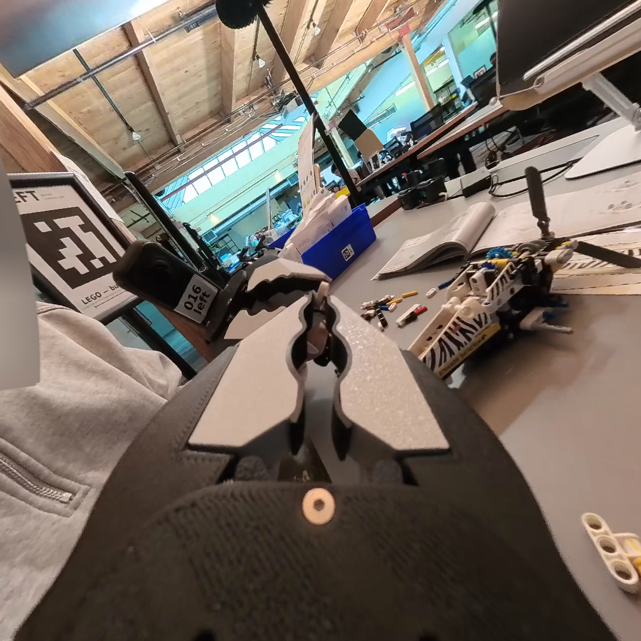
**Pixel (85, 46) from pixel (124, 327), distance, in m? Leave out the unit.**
3.332

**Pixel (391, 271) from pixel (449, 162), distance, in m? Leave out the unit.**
2.615

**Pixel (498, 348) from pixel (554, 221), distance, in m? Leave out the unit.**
0.219

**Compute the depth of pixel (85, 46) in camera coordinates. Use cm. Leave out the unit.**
278.5

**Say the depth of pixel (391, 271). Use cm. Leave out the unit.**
47.3

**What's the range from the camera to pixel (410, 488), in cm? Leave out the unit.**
5.3

